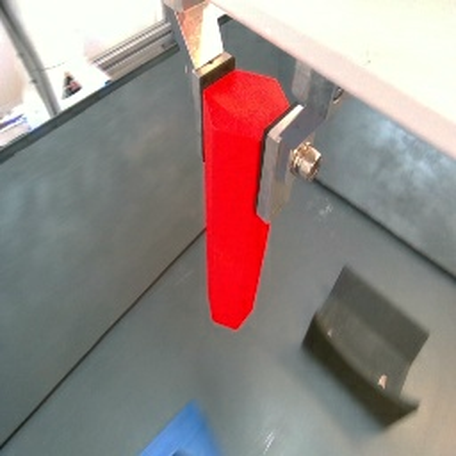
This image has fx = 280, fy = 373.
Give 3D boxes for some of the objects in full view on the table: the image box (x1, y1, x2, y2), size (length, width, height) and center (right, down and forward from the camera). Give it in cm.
- black plastic bracket: [305, 267, 429, 424], [11.9, 10.9, 6.5], [17.8, 10.5, 36.0] cm

